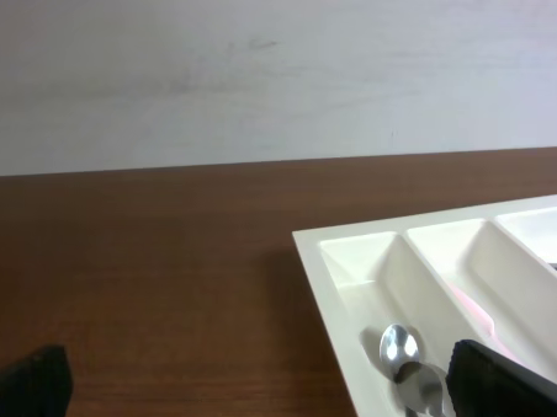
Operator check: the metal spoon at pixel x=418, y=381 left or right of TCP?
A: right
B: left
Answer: A
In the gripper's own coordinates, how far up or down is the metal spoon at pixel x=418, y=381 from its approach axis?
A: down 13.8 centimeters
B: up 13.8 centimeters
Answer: A
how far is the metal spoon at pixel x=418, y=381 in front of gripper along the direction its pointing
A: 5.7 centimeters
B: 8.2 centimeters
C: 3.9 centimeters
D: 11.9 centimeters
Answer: D
